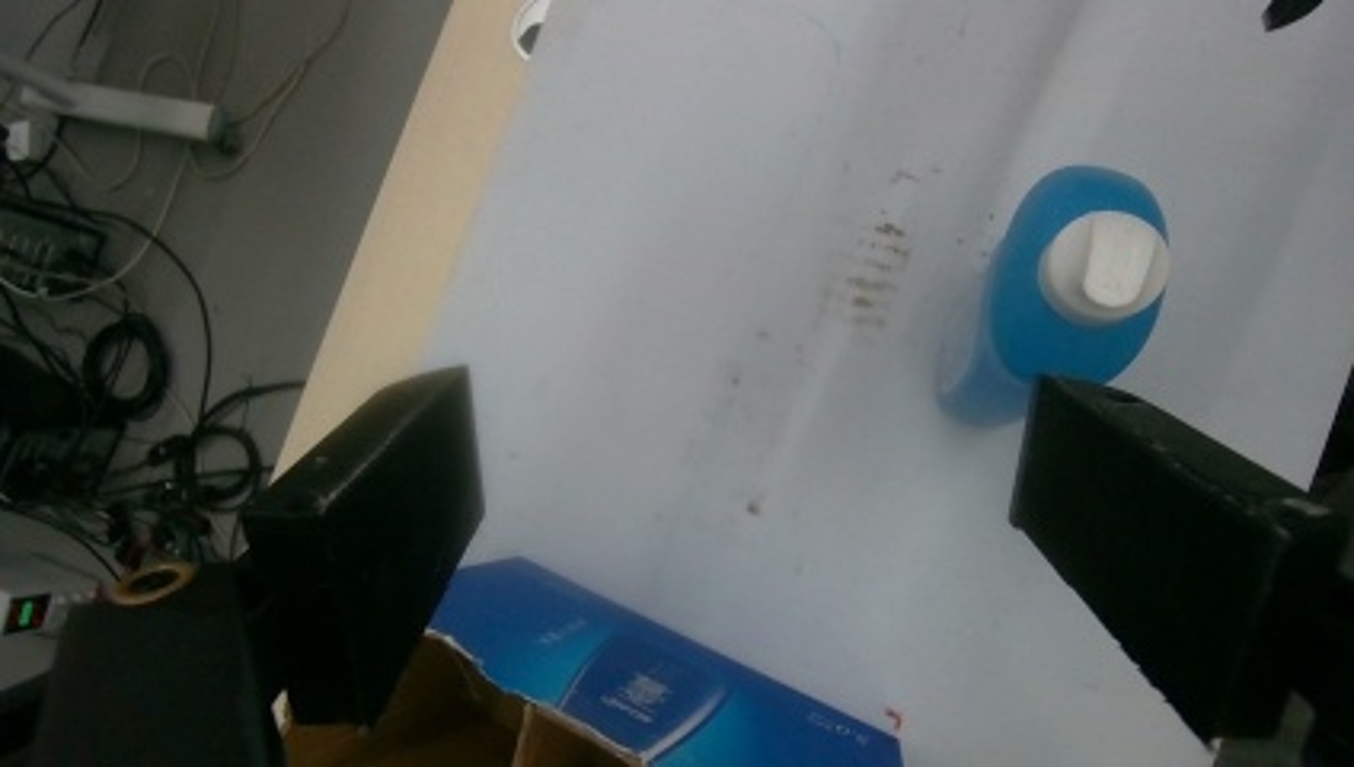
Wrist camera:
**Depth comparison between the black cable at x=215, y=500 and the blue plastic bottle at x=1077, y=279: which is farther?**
the black cable

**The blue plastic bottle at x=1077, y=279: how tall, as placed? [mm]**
194 millimetres

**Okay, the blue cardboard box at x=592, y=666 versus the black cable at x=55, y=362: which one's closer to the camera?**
the blue cardboard box

